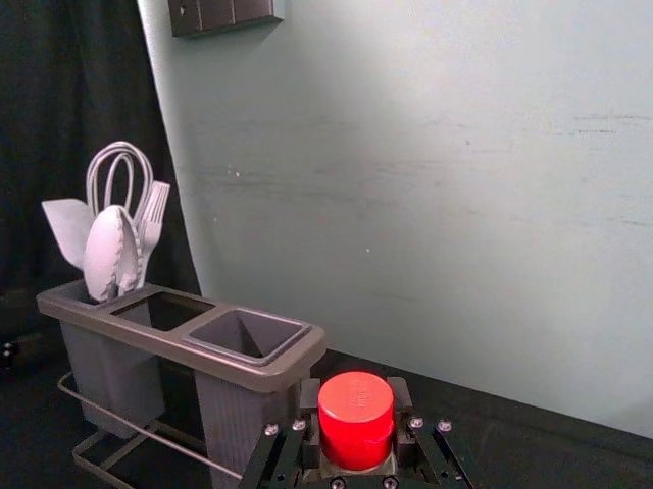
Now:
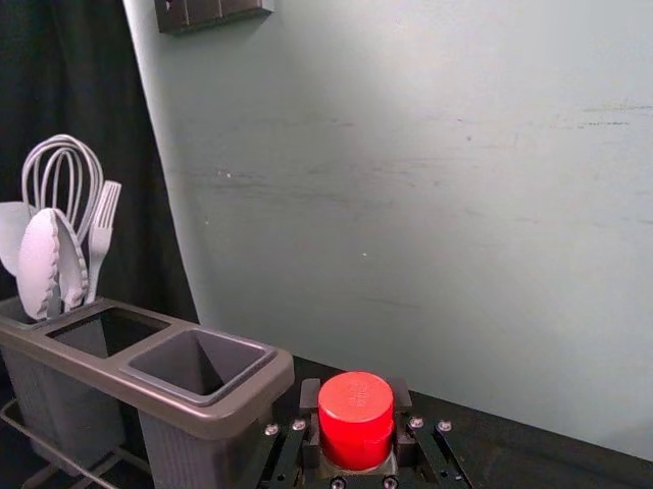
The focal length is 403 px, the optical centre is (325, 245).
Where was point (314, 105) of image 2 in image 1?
[322, 108]
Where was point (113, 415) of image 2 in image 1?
[156, 387]
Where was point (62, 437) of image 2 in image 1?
[116, 404]
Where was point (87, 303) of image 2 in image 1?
[137, 288]
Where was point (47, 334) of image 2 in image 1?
[111, 313]
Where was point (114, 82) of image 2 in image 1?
[129, 83]
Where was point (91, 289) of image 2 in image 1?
[141, 276]
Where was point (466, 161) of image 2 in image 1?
[465, 164]
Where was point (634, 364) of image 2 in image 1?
[617, 353]
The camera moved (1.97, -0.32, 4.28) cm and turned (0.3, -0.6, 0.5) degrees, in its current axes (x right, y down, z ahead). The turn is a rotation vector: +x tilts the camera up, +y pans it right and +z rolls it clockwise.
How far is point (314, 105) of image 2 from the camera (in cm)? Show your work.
Match in image 1: (322, 108)
Lens distortion: small
Corrected for the turn = (322, 108) rotated by (-0.3, 0.6, -0.5) degrees = (325, 110)
Parallax in x = 325 - 314 = 11 px
Pixels from centre = 325 - 325 = 0 px
Depth = (focal length · move right - pixels from centre · move ahead) / parallax = (403 · 1.97 - 0 · 4.28) / 11 = (793.91 - 0) / 11 = 793.91 / 11 = 72.2 cm
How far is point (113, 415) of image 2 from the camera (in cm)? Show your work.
Match in image 1: (156, 387)
Lens distortion: small
Corrected for the turn = (156, 387) rotated by (-0.3, 0.6, -0.5) degrees = (162, 390)
Parallax in x = 162 - 113 = 49 px
Pixels from centre = 162 - 325 = -163 px
Depth = (focal length · move right - pixels from centre · move ahead) / parallax = (403 · 1.97 - (-163) · 4.28) / 49 = (793.91 - (-697.64)) / 49 = 1491.55 / 49 = 30.4 cm
